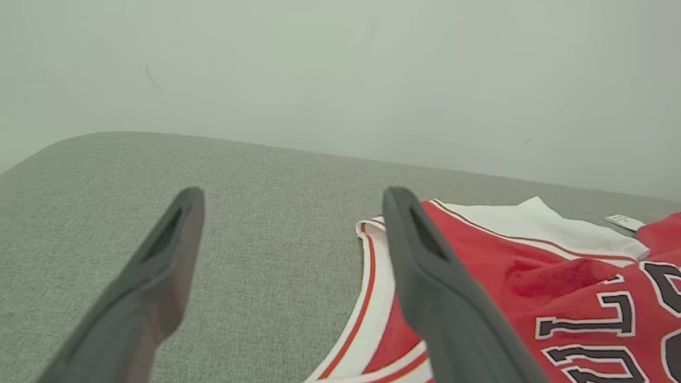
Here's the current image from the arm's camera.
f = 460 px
the spot at pixel 637,209 distance from viewpoint - 49.9 cm
shallower of the spot at pixel 144,171 and the spot at pixel 509,105 - The spot at pixel 144,171
camera-to-spot at pixel 364,240 distance - 32.4 cm
farther item, the spot at pixel 176,162 vs the spot at pixel 490,10 - The spot at pixel 490,10
